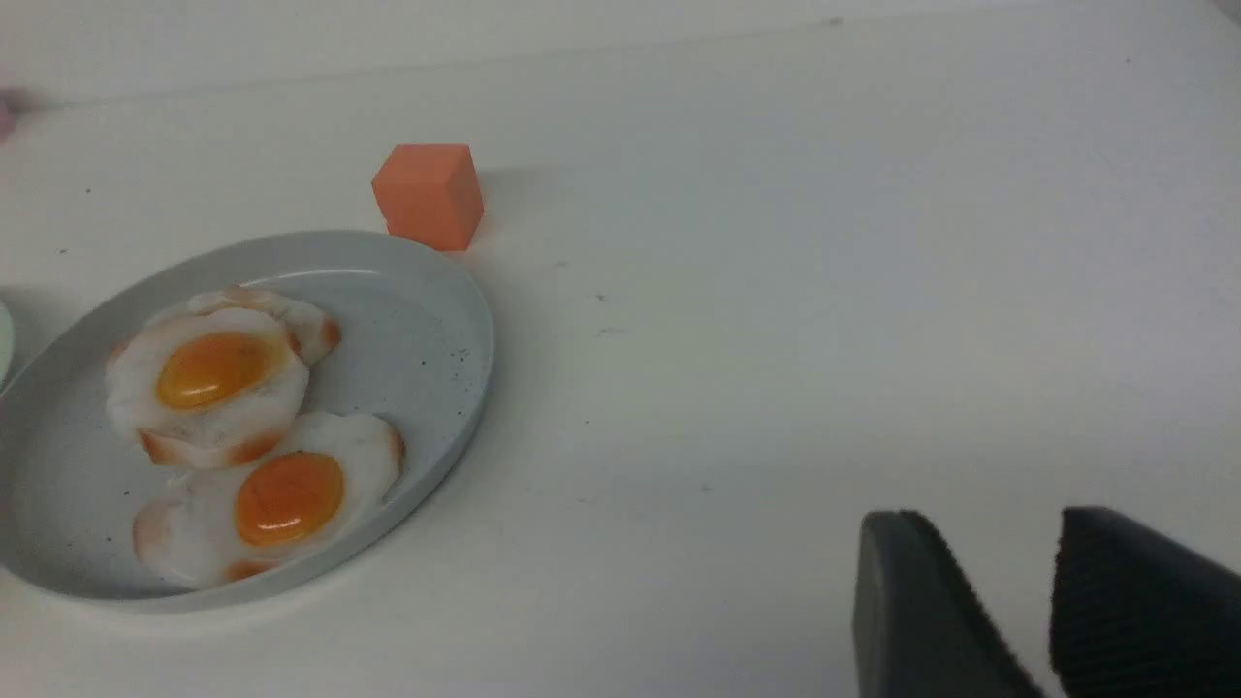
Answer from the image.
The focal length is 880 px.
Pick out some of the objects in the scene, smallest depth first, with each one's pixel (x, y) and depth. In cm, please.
1. fried egg: [331, 473]; 29.7 cm
2. fried egg: [220, 388]; 31.7 cm
3. gray plate: [416, 350]; 34.9 cm
4. fried egg: [316, 333]; 35.0 cm
5. orange cube: [429, 195]; 37.8 cm

